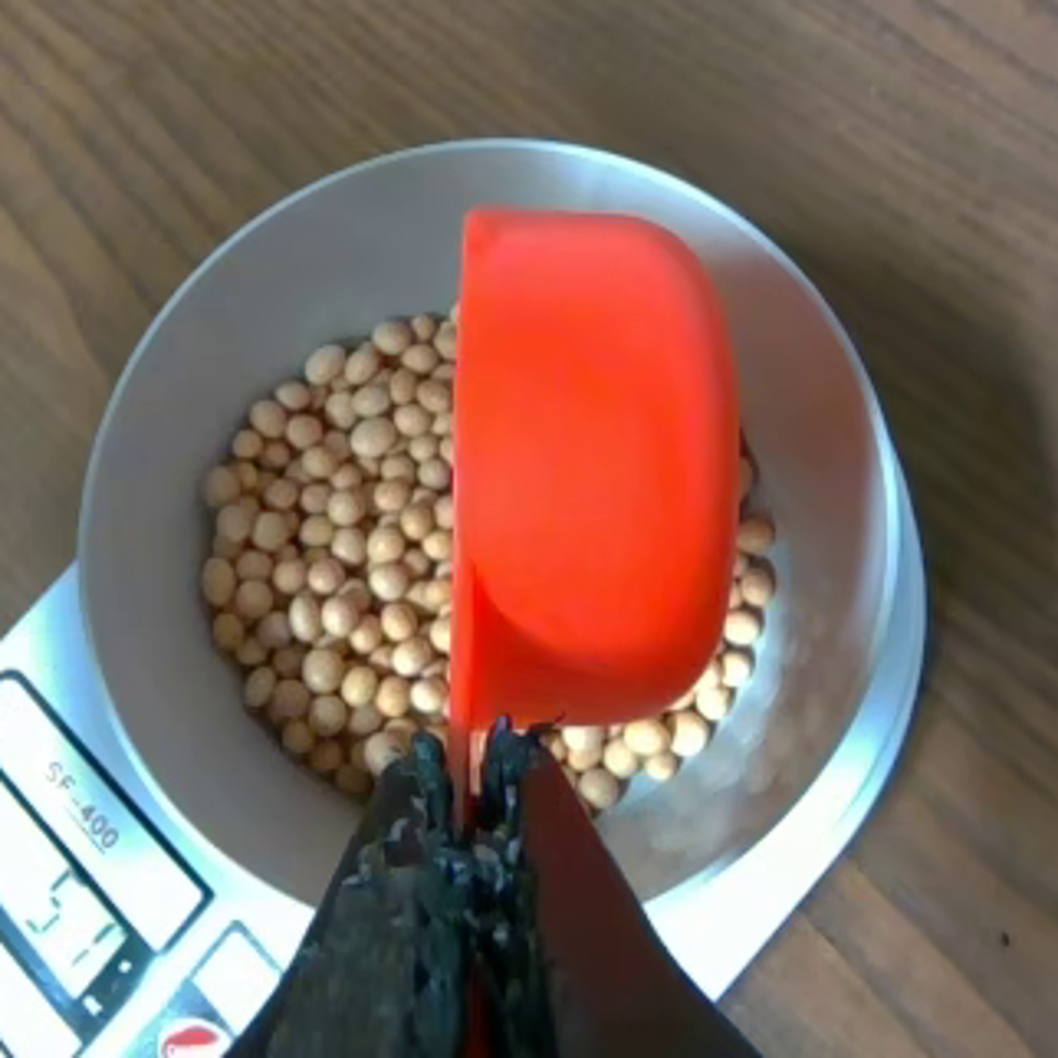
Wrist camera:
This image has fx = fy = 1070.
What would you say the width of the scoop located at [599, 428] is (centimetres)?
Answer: 2.9cm
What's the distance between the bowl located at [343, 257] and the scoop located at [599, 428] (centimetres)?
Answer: 8.8cm
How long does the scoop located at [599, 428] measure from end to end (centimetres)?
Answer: 5.5cm
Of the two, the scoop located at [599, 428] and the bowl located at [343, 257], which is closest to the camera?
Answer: the scoop
